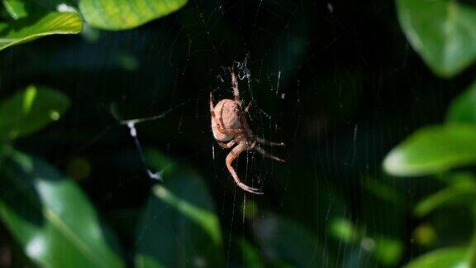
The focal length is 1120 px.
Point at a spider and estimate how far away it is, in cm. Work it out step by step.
Position in the image: (236, 131)
Edge pixels: (231, 67), (256, 193)
Size in the image = √((256 - 231)² + (193 - 67)²) = 128 px
Real size ≈ 3.9 cm
Depth = focal length × real size / size in the image = 1120 × 3.9 / 128 = 34.1 cm
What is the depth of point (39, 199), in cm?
32.6
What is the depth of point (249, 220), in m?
0.331
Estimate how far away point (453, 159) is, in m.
0.285
